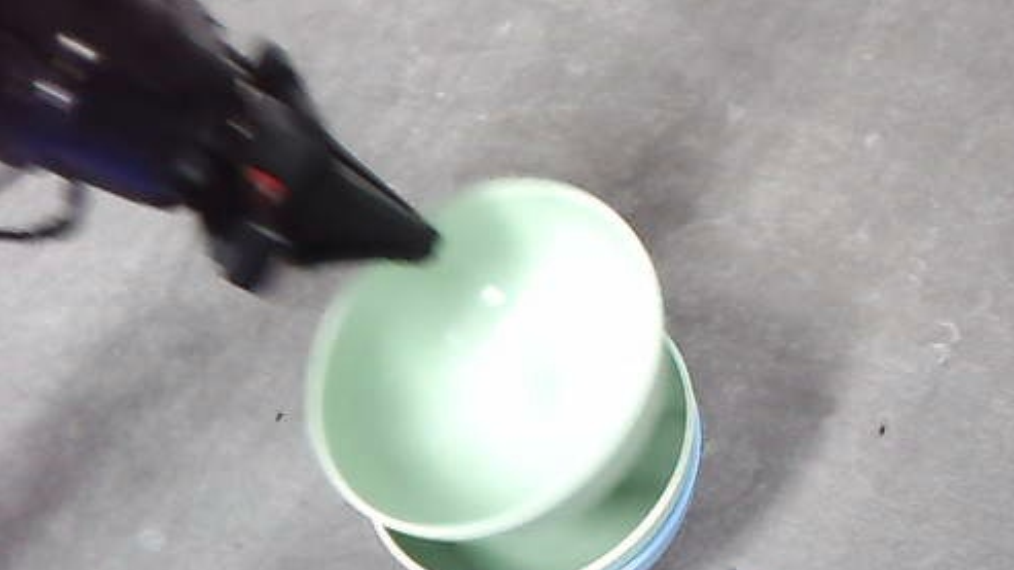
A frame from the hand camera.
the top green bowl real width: 130 millimetres
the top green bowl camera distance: 361 millimetres
